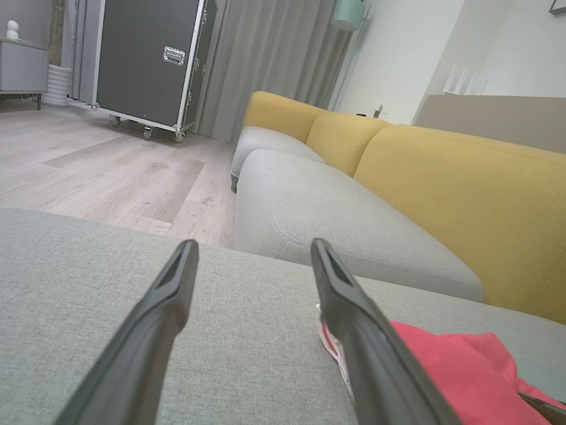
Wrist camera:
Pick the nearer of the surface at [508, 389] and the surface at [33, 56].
the surface at [508, 389]

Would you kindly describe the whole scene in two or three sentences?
The photo shows an indoor room with a long sofa that has light grey seats and a yellow backrest, seen from just above a grey fabric surface. Two dark gripper fingers reach in from the bottom, with a piece of red fabric near the right one. In the background there is a large black case on wheels standing on a pale wood-look floor, with grey curtains behind it.

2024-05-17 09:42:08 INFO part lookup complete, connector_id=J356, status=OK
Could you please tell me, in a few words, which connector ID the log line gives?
J356

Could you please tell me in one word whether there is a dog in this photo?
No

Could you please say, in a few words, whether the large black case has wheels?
Yes, it has wheels.

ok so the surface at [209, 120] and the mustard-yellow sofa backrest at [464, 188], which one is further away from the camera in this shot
the surface at [209, 120]

